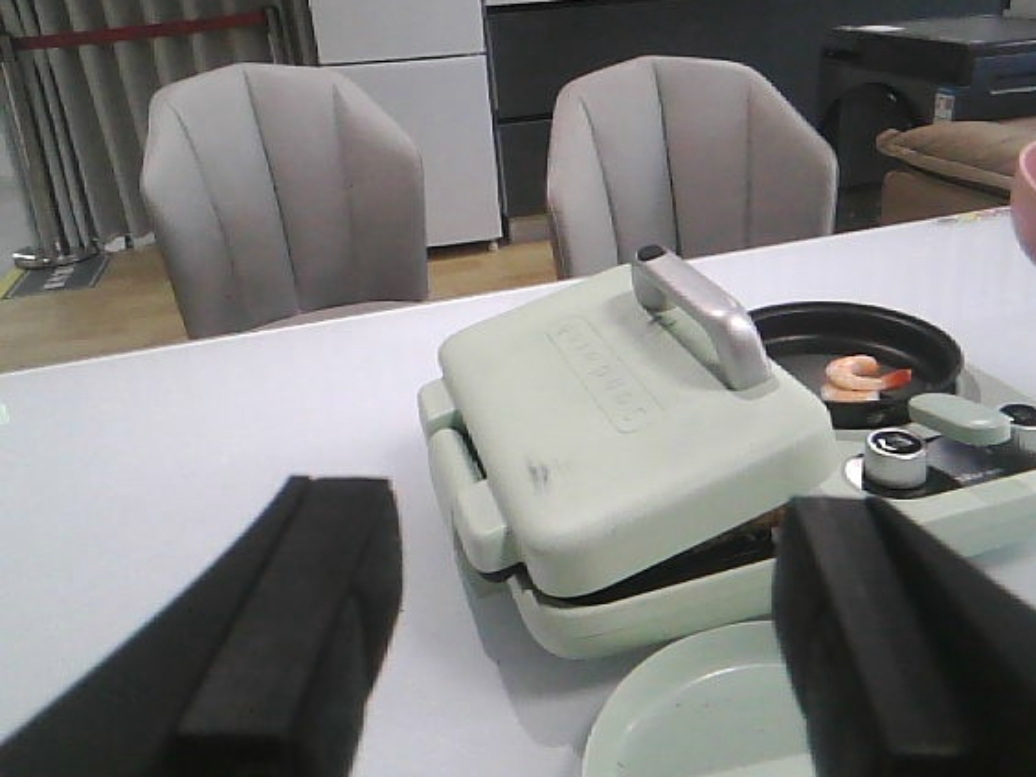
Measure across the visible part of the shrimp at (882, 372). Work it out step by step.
Physical size ~ 5.4 cm
Edge pixels: (827, 372), (912, 372)
Apparent size = 912 - 827 = 85 px
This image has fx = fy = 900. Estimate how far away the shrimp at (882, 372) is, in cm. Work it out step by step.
Depth = focal length * physical size / apparent size = 900 * 5.4 / 85 = 57.2 cm
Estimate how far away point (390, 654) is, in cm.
47.5
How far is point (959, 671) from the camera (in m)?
0.080
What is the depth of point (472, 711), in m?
0.439
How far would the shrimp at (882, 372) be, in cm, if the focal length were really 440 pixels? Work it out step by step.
Depth = focal length * physical size / apparent size = 440 * 5.4 / 85 = 28.0 cm
